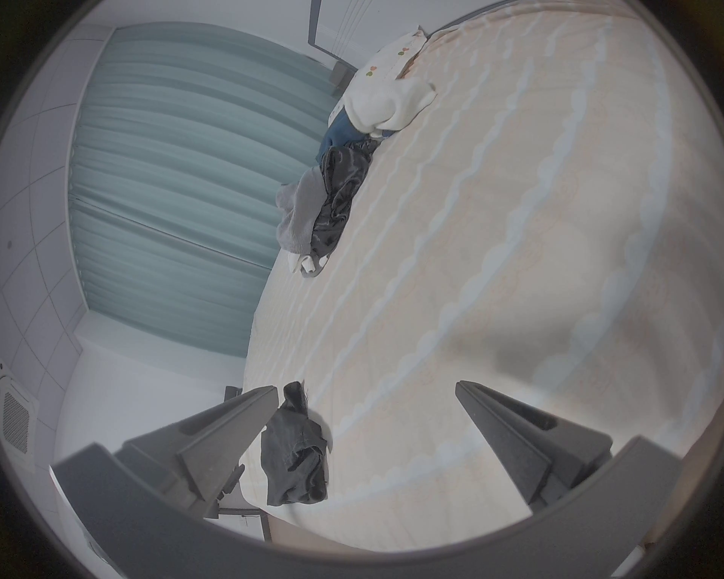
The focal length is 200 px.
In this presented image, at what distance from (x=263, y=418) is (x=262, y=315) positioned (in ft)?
3.85

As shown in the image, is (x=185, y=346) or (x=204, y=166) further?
(x=185, y=346)

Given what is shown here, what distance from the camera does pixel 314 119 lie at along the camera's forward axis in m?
1.11

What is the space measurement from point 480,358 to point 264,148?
5.517 feet

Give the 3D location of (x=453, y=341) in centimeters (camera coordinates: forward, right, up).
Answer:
(13.4, 6.7, -3.8)

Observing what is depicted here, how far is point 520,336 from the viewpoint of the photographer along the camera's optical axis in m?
0.10

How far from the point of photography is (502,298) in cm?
11.2

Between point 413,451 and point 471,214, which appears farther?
point 471,214

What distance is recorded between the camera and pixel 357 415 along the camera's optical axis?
0.627ft

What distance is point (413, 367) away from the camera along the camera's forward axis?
0.16 meters

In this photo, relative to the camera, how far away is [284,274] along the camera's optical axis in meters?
0.82

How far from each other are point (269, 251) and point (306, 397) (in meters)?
1.64

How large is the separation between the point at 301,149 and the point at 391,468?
168.3 cm

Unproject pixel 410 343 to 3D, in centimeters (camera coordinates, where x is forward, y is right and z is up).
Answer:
(16.7, 4.2, -4.8)

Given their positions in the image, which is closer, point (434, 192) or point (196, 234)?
point (434, 192)

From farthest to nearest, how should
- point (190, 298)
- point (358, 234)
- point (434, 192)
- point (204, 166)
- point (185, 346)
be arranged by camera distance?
point (185, 346) → point (190, 298) → point (204, 166) → point (358, 234) → point (434, 192)

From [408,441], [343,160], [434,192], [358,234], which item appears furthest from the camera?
[343,160]

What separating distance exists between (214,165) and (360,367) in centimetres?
172.8

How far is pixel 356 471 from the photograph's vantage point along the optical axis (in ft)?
0.53

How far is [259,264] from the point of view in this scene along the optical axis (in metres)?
1.71

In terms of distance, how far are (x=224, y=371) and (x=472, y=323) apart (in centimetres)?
299.7

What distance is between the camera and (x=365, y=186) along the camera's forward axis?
1.178ft

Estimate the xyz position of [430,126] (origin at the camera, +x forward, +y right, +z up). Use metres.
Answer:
(0.230, 0.102, 0.242)
